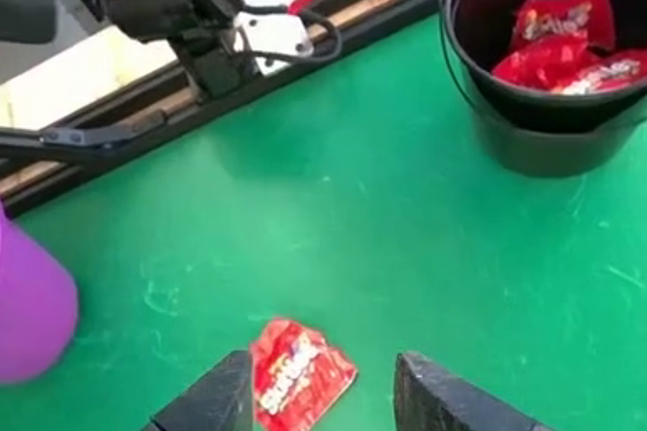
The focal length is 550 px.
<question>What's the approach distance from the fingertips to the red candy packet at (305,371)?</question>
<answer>25cm</answer>
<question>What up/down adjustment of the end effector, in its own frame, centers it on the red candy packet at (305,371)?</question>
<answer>14cm down</answer>
